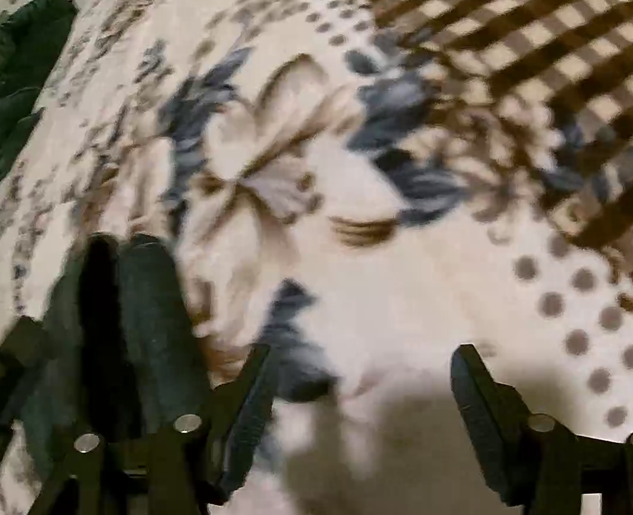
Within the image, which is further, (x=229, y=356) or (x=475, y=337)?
(x=229, y=356)

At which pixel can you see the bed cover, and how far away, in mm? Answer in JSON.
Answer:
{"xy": [425, 152], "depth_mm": 190}

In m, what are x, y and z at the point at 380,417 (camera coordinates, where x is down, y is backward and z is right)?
(0.082, -0.173, 0.031)

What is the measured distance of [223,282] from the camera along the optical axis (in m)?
0.24

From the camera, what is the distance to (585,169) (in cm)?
14.6

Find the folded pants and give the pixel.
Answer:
[129, 330]

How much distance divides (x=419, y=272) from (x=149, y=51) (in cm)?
45.5

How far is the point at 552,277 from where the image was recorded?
147 mm

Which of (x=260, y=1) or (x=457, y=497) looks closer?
(x=457, y=497)

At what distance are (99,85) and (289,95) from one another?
0.45 m

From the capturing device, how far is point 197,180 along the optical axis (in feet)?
0.88

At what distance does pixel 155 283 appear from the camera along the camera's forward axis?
9.60 inches

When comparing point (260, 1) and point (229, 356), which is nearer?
point (229, 356)

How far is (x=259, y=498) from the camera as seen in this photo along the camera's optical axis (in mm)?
195

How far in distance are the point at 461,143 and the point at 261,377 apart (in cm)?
15.7

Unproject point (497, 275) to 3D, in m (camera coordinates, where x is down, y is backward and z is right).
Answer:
(0.009, -0.160, 0.086)

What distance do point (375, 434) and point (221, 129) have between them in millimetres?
238

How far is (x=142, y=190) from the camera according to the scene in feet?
1.00

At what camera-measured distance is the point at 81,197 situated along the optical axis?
388 millimetres
